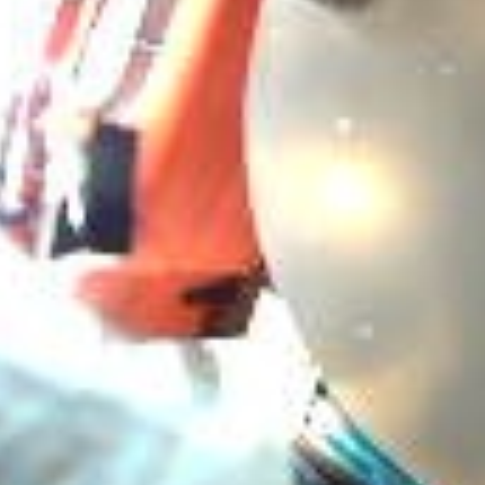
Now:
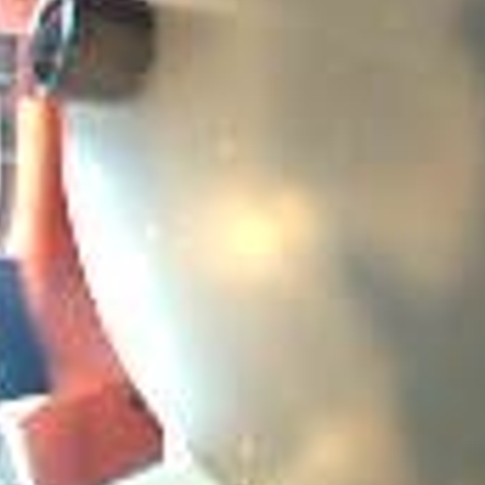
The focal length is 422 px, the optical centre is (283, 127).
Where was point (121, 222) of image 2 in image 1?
[304, 109]
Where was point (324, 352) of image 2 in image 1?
[481, 254]
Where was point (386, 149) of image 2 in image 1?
out of view
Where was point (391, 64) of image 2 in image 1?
out of view
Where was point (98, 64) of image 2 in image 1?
out of view
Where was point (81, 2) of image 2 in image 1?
out of view
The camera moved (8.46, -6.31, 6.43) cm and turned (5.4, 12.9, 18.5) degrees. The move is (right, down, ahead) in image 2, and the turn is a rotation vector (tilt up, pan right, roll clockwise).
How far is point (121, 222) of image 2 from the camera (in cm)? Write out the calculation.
Match in image 1: (304, 109)
Lens distortion: too large to triangulate
Depth by eye ≈ 41.7 cm
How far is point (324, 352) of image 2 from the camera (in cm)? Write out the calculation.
Match in image 1: (481, 254)
Lens distortion: too large to triangulate
Depth by eye ≈ 25.7 cm
